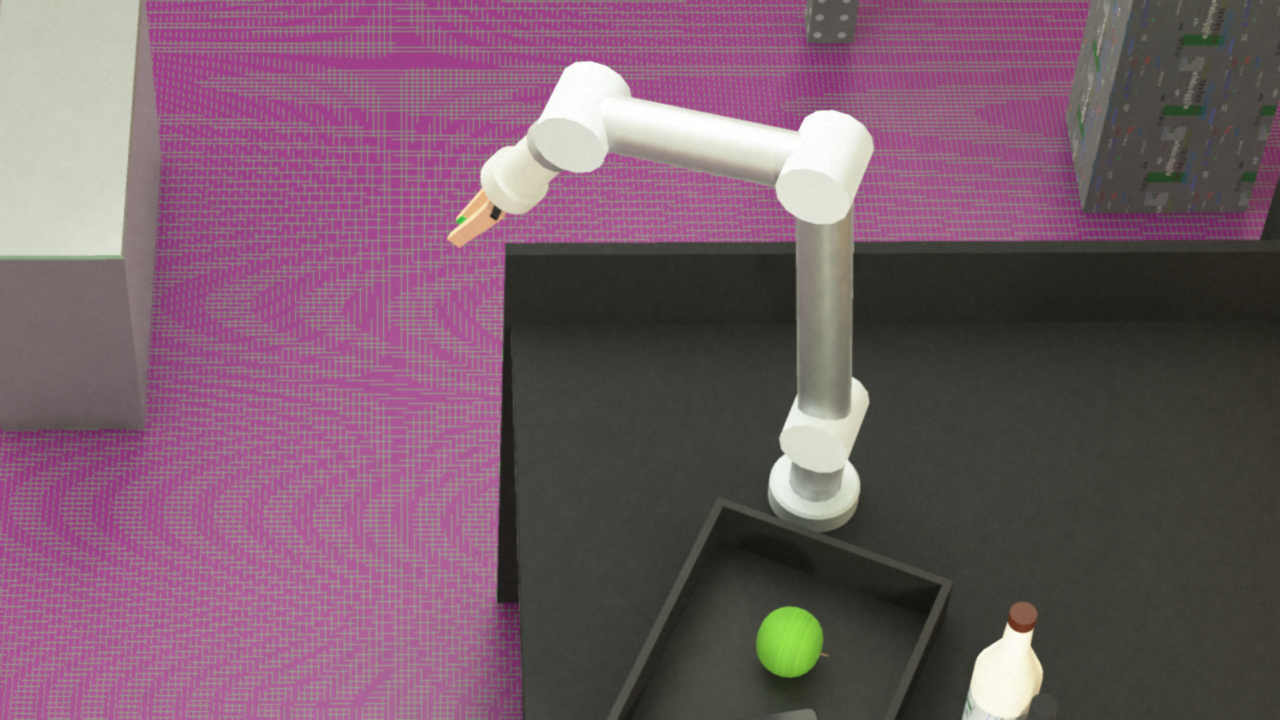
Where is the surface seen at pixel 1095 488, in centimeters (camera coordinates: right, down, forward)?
(56.7, 16.0, 391.6)

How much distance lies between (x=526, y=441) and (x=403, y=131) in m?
1.287

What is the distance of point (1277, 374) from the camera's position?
4.047 metres

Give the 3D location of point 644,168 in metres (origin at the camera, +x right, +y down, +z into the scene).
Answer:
(0.007, -0.308, 5.067)

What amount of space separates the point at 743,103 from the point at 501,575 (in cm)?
107.5

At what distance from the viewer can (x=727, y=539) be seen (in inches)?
150.55

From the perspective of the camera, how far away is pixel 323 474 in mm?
4650

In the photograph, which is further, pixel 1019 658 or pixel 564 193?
pixel 564 193

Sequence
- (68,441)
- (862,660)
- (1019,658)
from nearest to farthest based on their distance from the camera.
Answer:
1. (1019,658)
2. (862,660)
3. (68,441)

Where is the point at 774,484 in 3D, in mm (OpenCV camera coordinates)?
(165, 152, 3852)

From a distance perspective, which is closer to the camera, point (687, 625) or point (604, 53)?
point (687, 625)

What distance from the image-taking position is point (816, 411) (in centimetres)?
370.5

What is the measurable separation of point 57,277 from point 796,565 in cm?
122.5

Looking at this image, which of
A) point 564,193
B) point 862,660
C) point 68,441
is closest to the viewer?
point 862,660

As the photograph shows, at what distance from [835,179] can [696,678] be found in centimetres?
67.1

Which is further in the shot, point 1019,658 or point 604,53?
point 604,53

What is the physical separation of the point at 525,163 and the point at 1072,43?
195.0 centimetres

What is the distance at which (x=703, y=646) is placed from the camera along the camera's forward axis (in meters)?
3.735

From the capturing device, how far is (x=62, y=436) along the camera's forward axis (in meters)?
4.670

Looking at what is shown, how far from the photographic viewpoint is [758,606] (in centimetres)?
377.5

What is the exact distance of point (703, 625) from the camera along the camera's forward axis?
375.4cm

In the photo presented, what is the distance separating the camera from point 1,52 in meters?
4.615

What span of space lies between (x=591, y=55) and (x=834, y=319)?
5.676ft
